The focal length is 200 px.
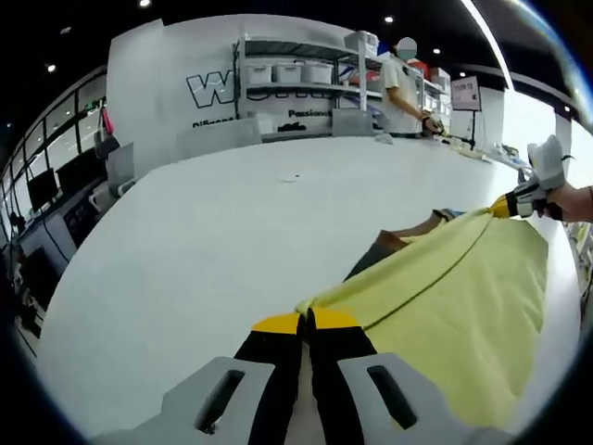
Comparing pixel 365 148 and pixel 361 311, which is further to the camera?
pixel 365 148

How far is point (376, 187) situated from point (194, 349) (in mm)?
348

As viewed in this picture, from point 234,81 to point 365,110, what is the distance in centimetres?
169.0

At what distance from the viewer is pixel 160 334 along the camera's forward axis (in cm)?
10.3

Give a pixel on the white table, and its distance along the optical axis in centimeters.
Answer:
[213, 232], 22.8 centimeters

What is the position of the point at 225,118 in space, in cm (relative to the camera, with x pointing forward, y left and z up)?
(209.2, 94.7, 130.4)

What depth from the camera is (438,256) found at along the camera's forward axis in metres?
0.15

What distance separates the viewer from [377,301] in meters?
0.12

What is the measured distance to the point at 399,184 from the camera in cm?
35.1

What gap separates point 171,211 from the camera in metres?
0.29

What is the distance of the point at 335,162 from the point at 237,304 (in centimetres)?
44.5

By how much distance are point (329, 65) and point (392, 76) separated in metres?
1.02

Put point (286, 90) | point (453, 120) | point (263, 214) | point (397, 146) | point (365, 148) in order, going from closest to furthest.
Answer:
1. point (263, 214)
2. point (365, 148)
3. point (397, 146)
4. point (286, 90)
5. point (453, 120)

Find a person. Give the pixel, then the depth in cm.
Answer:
[403,93], 107.4 cm

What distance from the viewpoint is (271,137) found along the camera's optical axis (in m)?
1.82

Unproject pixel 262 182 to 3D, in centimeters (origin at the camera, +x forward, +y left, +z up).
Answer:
(37.6, 7.5, 7.8)

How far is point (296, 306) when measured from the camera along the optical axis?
0.13 metres

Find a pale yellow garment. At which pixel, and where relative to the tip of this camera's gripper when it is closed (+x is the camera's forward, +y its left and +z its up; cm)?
[454, 297], offset (-1.2, -12.5, -0.9)

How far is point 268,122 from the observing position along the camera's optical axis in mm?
1828

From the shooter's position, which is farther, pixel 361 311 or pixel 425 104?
pixel 425 104
